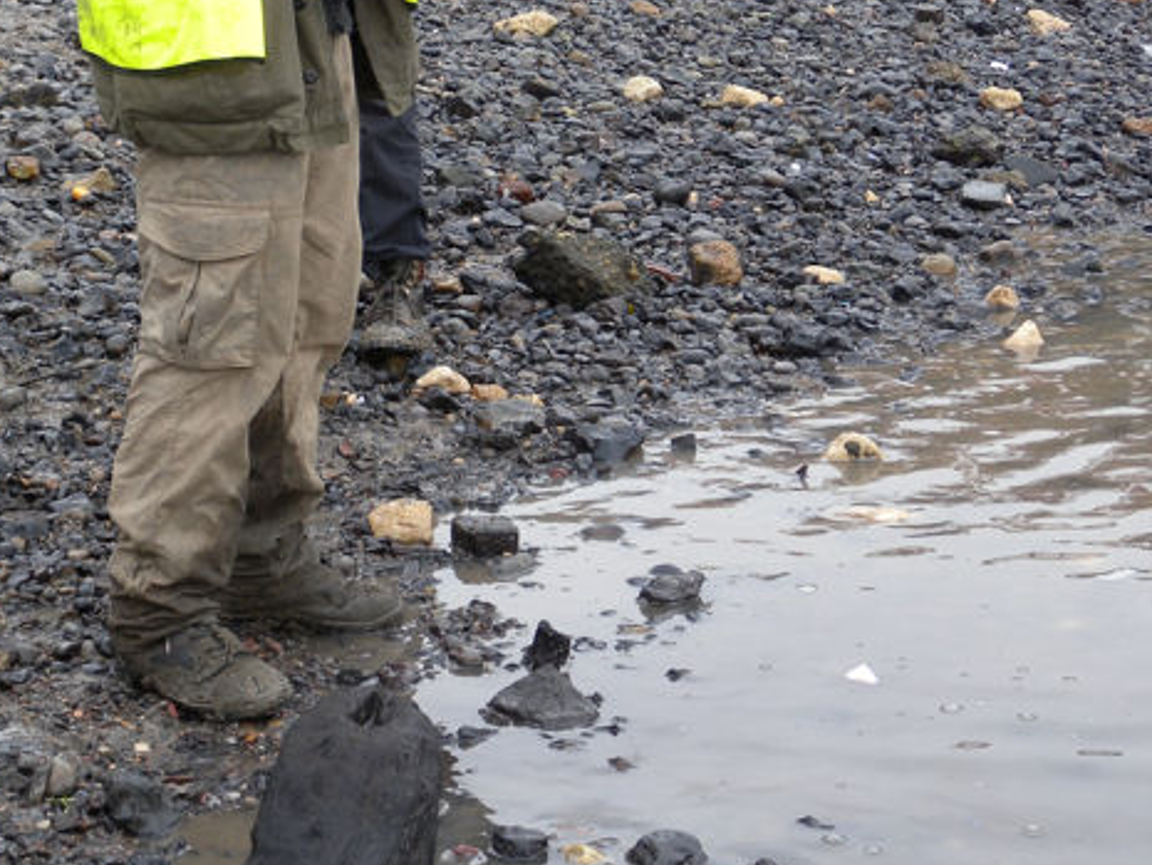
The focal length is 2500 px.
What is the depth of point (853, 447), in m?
5.160
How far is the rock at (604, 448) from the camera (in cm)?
525.0
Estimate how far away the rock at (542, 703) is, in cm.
392.4
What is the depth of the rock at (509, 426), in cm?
532.0
